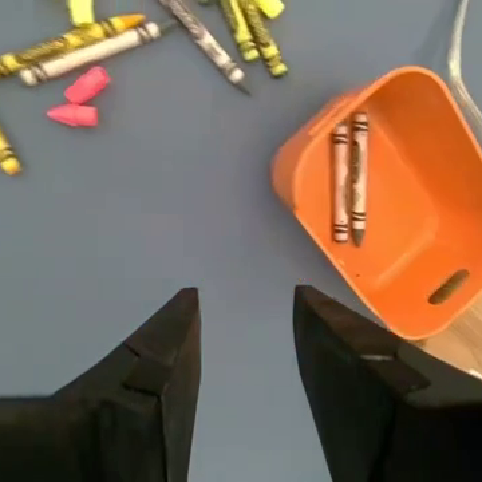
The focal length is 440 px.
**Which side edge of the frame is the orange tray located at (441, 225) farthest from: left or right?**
Left

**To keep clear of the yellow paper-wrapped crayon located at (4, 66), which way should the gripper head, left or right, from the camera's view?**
Right

